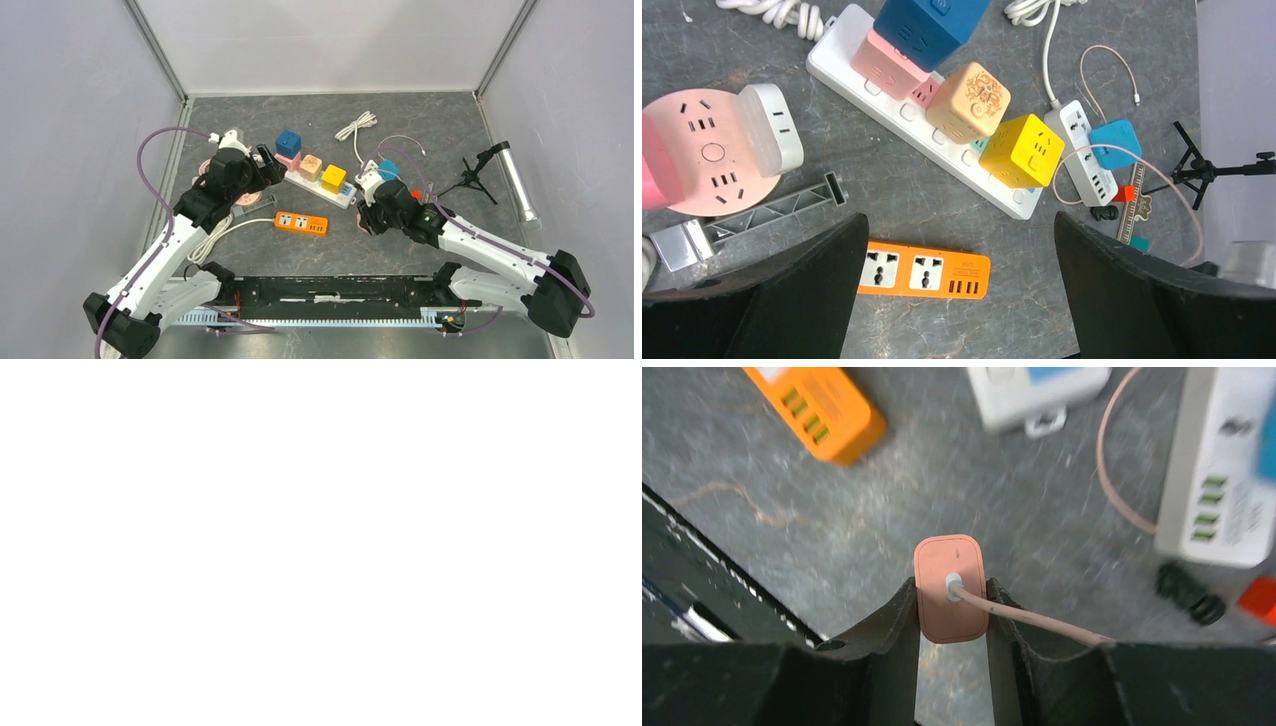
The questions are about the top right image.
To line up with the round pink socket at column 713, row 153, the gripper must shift left.
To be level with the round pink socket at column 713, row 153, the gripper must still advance 10 cm.
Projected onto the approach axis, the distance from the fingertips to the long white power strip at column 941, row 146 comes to 17 cm.
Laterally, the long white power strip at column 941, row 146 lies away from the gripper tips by 2 cm to the left.
